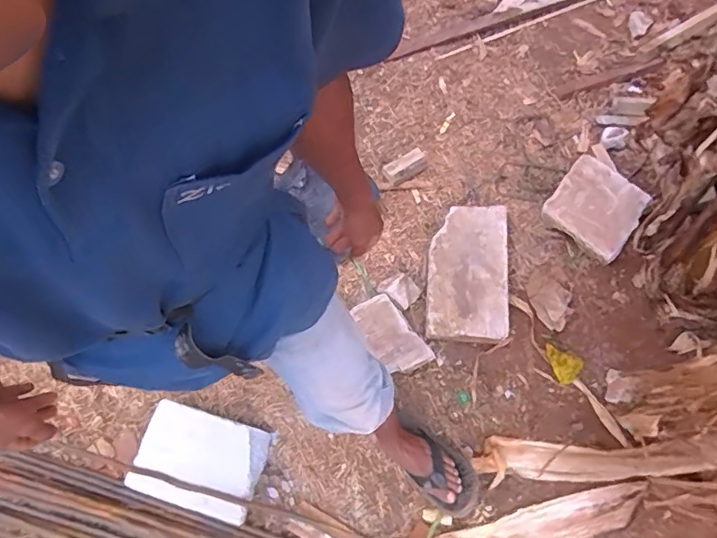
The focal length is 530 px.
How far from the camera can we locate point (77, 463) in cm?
117.1

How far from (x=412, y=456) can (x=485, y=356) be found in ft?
0.985

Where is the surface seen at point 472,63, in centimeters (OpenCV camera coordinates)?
(32.9, -59.4, 153.5)

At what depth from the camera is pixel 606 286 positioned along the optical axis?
126.4 cm

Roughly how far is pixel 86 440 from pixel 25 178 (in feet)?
3.809

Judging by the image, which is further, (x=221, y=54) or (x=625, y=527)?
(x=625, y=527)

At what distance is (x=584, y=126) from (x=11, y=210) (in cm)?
147.4

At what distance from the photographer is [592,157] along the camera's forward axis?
133.0 cm

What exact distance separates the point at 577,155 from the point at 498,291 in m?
0.456

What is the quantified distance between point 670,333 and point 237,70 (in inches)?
45.29

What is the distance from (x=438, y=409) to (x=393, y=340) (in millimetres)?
197

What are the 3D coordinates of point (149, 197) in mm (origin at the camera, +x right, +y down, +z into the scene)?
(-112, -39, 285)

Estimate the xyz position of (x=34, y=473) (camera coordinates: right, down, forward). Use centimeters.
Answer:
(-70.8, 44.6, 115.8)

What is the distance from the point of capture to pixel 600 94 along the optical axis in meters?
1.461

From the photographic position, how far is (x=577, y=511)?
1.121 metres

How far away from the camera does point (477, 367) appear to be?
1.253 m

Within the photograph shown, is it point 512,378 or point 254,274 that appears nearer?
point 254,274

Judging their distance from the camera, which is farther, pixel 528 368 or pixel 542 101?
pixel 542 101

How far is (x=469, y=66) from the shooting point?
153.9 cm

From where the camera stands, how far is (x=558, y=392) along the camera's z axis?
3.998 feet

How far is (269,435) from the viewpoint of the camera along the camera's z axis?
1.190 m

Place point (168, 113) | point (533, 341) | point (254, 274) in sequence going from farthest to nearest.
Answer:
1. point (533, 341)
2. point (254, 274)
3. point (168, 113)

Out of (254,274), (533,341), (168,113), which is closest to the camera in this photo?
(168,113)
